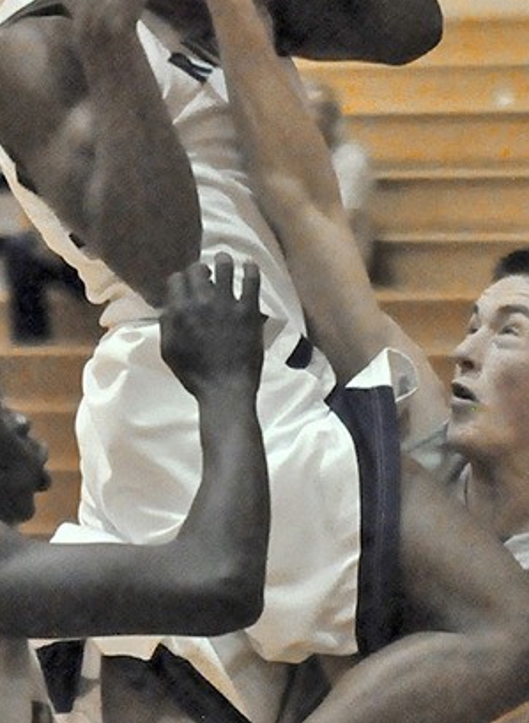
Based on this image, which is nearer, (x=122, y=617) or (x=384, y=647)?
(x=122, y=617)

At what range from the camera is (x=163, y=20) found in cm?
649

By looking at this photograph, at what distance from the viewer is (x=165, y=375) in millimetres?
6230

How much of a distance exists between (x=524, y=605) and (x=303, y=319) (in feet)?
1.91

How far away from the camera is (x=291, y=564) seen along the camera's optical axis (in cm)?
611

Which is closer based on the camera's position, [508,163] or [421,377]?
[421,377]

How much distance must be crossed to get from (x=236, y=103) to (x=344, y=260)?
24 cm

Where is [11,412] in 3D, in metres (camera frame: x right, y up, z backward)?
(-0.27, -0.05, -5.57)

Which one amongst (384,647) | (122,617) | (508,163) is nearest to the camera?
(122,617)

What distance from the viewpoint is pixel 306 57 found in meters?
7.09

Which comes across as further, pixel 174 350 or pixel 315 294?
pixel 315 294

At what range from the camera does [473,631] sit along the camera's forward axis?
603cm

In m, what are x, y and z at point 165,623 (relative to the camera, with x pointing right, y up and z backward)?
(-0.10, -0.26, -5.13)

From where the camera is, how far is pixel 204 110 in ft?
21.0

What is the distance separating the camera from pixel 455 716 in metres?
6.00

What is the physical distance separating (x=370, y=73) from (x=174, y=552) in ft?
43.2

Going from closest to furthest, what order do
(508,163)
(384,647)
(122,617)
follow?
(122,617), (384,647), (508,163)

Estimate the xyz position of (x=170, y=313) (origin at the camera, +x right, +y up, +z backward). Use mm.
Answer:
(-95, 48, -5293)

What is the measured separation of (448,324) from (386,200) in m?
1.44

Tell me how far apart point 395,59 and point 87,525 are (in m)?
0.85

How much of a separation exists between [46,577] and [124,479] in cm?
115

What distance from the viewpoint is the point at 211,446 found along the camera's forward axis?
5186 mm

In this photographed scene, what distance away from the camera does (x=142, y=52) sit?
19.3 ft
